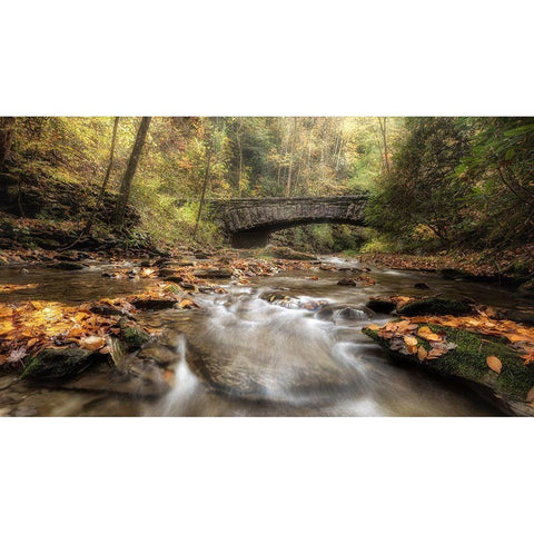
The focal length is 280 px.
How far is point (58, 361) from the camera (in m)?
1.296
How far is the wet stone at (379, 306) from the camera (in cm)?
254.0
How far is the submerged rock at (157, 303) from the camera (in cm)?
236.9
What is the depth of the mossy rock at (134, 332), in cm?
165.3
